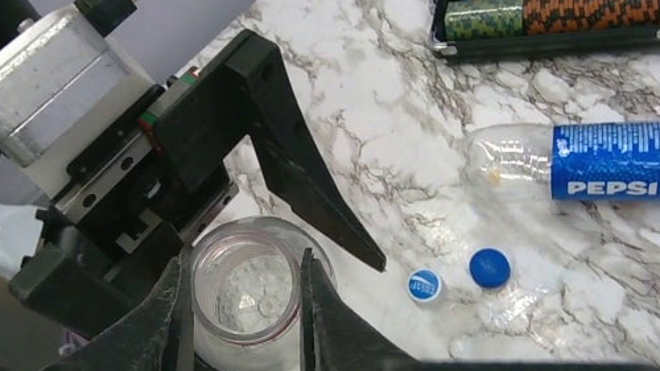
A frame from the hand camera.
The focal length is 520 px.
Increasing the gripper's distance from the blue cap located at (489, 264) requires a lateral move to the left.
The sideways direction that takes the gripper toward the bottle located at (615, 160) is right.
The bottle is the target; the vertical direction the blue cap located at (489, 264) needs to travel in the image is up.
